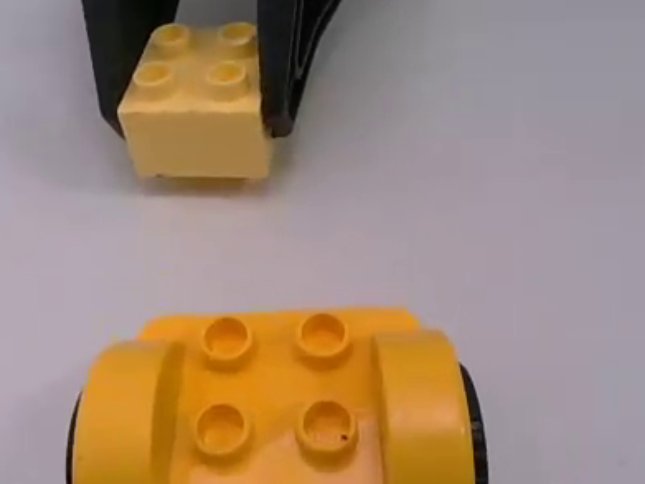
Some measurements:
Question: I want the depth gap: how far behind the spot at column 314, row 357 is the spot at column 560, row 147, in m?
Answer: 0.070 metres

Question: Along the viewing direction, how far away is the spot at column 512, row 443, in m?
Answer: 0.119 metres

Question: Quick sanity check: the spot at column 423, row 370 more than 0.2 metres out from the camera? Reply YES or NO.
Answer: NO

Question: Can you tell if the spot at column 5, row 456 is more than 0.2 metres away from the camera? Reply YES or NO.
Answer: NO

Question: Give an estimate of the distance between the spot at column 423, row 370 and the spot at column 314, row 357. Give it in m.
Answer: 0.019 metres

Question: Could you check which is nearer to the camera, the spot at column 238, row 192 or the spot at column 205, row 336?
Answer: the spot at column 205, row 336

Question: I'd like to know the distance between the spot at column 5, row 456 and the spot at column 205, row 336. Give it in m.
Answer: 0.050 metres

